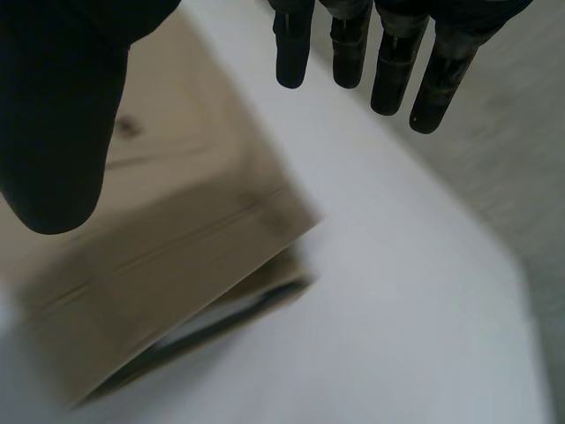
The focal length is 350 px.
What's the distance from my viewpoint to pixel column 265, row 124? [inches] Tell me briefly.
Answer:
It's roughly 18.3 inches from the lens.
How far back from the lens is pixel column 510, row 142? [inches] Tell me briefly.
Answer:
Depth: 22.8 inches.
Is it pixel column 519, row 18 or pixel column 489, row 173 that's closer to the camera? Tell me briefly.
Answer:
Pixel column 519, row 18.
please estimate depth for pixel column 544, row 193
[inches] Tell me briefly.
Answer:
I'd say 23.0 inches.
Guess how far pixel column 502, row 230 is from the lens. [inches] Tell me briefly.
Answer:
It's about 25.2 inches away.
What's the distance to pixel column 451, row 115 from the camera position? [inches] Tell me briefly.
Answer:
The camera is 23.9 inches from pixel column 451, row 115.
